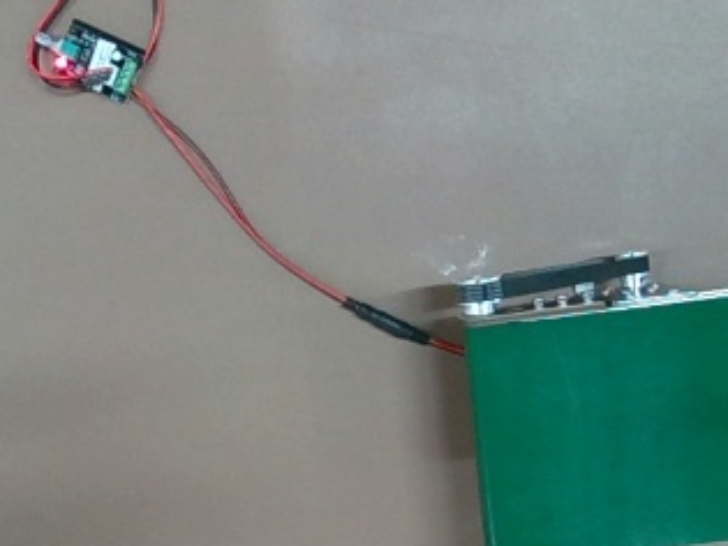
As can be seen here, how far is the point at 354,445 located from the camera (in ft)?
1.96

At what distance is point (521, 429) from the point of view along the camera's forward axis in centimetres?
53.6

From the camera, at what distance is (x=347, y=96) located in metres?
0.58

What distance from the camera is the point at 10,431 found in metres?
0.57

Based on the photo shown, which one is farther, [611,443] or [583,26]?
[583,26]

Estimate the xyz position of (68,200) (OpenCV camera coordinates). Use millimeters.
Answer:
(-191, -47, 564)

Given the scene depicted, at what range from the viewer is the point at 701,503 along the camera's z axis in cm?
54.7

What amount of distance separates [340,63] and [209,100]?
0.09 metres

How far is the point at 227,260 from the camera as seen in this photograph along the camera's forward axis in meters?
0.58

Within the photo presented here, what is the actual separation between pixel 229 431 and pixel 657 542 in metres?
0.27

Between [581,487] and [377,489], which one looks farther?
[377,489]

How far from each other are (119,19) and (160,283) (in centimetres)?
16.7

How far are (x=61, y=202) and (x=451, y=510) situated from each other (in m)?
0.33

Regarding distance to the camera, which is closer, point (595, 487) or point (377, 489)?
point (595, 487)

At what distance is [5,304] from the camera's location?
0.56 meters

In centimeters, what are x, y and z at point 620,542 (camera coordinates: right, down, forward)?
(15.2, 16.2, 54.5)

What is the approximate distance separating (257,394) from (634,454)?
0.770 feet

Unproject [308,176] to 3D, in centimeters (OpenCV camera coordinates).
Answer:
(-3.7, -6.1, 57.9)

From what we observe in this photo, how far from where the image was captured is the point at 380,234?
58.7 cm

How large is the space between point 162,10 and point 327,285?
7.90 inches

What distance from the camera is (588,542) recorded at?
54.3 centimetres
